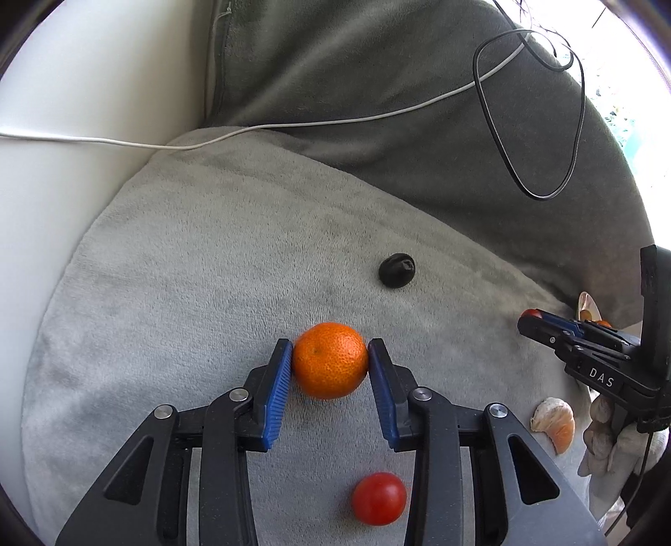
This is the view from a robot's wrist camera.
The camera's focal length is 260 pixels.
Query: Jaw opening for the dark round fruit @ (397, 270)? Tell me briefly.
Result: Looks like 2.5 centimetres.
Query: the depth at the grey plush cushion @ (229, 247)? Tell me briefly.
Result: Close to 14.6 centimetres.
